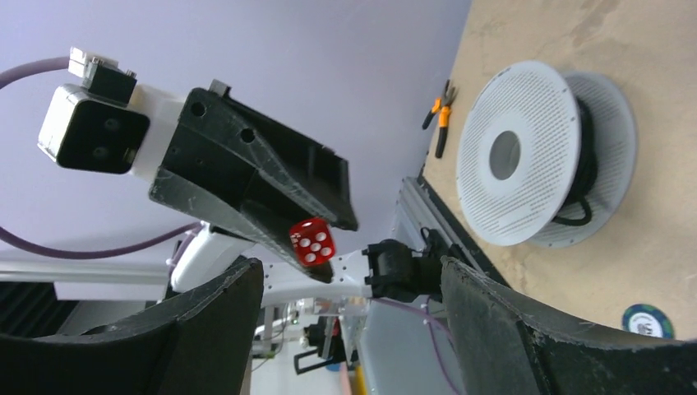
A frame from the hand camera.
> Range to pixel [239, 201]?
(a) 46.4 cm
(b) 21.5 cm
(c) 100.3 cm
(b) 21.5 cm
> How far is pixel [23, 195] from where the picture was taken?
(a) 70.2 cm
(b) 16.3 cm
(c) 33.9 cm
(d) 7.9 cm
(a) 70.2 cm
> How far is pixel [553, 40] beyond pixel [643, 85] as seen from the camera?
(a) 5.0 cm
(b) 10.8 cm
(b) 10.8 cm
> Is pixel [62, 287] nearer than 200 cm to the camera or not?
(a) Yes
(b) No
(a) Yes
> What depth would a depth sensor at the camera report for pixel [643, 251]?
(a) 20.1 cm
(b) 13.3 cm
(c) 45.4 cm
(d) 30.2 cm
(d) 30.2 cm
